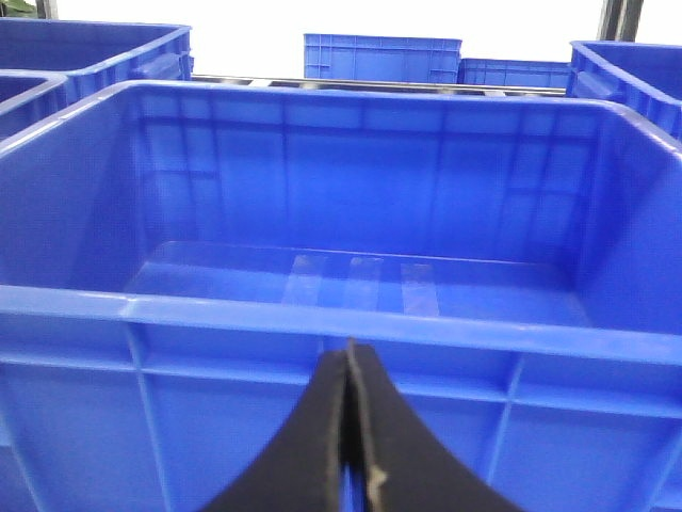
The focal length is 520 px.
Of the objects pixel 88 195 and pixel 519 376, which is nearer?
pixel 519 376

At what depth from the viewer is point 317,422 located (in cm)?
8.2

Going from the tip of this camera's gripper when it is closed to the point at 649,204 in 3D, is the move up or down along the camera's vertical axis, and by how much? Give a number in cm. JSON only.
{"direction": "up", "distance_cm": 5.9}

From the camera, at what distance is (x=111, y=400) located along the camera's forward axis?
0.690 ft

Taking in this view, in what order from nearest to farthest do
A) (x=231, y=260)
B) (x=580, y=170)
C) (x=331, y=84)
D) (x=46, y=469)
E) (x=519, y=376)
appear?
1. (x=519, y=376)
2. (x=46, y=469)
3. (x=580, y=170)
4. (x=231, y=260)
5. (x=331, y=84)

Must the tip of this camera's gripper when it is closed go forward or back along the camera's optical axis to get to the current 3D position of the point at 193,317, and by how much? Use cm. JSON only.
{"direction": "forward", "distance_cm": 6.6}

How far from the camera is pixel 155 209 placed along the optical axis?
50.4cm

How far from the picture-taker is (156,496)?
240mm

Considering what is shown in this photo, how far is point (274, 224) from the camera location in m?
0.511

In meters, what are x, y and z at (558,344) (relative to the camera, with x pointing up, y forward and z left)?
(-0.033, 0.174, -0.073)

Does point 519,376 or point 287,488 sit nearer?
point 287,488

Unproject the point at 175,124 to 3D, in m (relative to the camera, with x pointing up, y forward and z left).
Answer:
(0.107, 0.471, 0.145)

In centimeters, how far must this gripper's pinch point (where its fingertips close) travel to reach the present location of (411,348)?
7.0

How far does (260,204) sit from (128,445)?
30.4cm

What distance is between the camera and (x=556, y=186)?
469mm

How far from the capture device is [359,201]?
489 millimetres

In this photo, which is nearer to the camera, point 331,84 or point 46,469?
point 46,469

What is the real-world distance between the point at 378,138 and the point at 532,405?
12.10 inches

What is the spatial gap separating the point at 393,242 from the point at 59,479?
341 millimetres

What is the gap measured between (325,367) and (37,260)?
12.12 inches

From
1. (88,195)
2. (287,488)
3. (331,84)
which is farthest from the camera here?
(331,84)

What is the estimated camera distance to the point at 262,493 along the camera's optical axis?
65 millimetres

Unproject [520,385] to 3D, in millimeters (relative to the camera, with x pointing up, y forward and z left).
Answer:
(-51, 189, -65)

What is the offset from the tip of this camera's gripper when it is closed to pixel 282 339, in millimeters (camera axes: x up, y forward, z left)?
(-2, 71, 23)

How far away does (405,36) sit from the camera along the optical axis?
54.66 inches

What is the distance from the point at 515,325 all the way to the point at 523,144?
12.24 inches

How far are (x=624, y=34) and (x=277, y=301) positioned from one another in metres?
1.754
